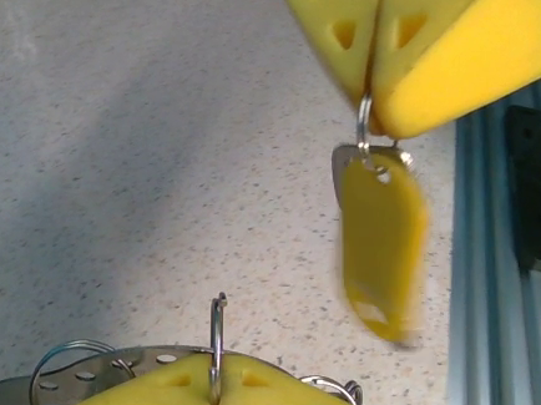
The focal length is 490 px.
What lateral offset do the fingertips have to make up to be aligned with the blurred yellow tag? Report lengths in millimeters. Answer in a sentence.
The arm's lateral step to align the jaws with the blurred yellow tag is 33 millimetres to the right.
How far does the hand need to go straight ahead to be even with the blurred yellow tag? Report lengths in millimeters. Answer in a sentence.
In the pointing direction, the distance still to close between the jaws and the blurred yellow tag is 14 millimetres.
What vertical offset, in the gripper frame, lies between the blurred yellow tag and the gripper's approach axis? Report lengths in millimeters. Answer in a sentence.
Aligning the fingers with the blurred yellow tag, as seen in the wrist camera, takes a vertical move of 23 millimetres up.
